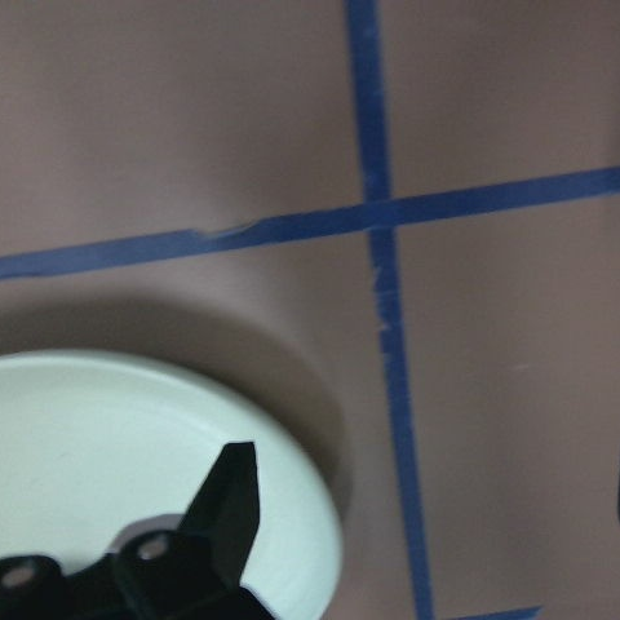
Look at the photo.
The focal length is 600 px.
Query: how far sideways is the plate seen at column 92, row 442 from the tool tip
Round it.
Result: 5 in left
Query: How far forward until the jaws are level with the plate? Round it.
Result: about 3 in
